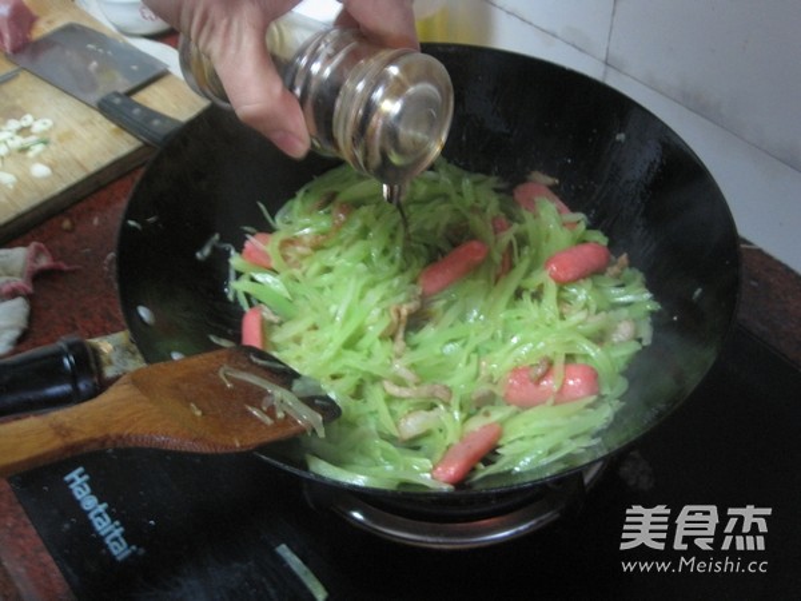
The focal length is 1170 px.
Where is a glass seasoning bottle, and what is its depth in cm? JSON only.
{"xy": [353, 95], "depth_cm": 53.1}
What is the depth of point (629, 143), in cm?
67.5
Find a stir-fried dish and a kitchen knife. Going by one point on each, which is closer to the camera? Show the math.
Stir-fried dish: at (443, 325), depth ≈ 66.9 cm
Kitchen knife: at (100, 76), depth ≈ 81.8 cm
Comparison: 66.9 < 81.8
Closer: stir-fried dish
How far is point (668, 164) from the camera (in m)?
0.651
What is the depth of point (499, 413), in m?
0.624
